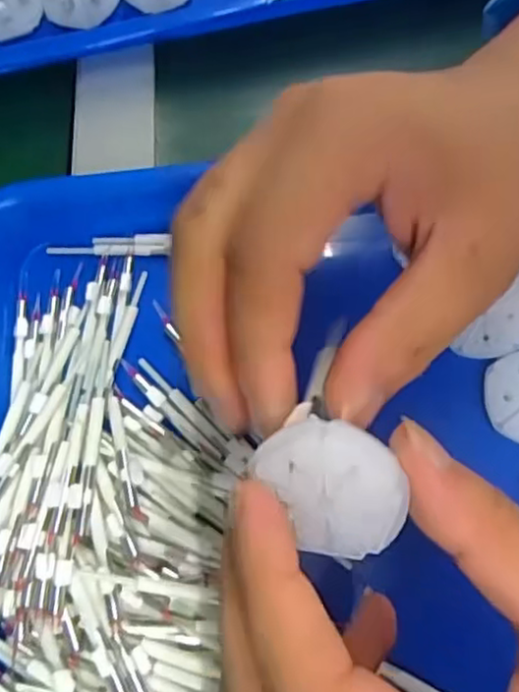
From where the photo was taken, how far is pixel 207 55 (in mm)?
333

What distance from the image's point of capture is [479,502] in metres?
0.154

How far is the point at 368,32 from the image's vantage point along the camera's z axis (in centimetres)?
33.8

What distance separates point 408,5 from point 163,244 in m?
0.185

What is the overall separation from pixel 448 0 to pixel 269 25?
0.096 m

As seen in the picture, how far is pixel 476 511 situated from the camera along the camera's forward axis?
0.153 m

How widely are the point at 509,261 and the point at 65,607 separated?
0.597 ft

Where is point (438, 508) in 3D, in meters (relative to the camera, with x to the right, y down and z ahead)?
(0.041, 0.035, 0.155)

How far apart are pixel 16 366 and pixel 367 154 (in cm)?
17.5

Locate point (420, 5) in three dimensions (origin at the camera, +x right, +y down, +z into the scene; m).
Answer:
(0.085, -0.182, 0.330)

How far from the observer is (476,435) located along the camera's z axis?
0.264 m

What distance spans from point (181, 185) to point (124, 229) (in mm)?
34

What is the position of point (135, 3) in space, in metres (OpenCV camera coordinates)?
(-0.065, -0.181, 0.328)

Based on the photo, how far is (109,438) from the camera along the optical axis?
0.258 m

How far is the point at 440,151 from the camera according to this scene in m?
0.170

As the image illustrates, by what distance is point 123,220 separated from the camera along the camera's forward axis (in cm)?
28.8

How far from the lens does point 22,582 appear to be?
235 mm
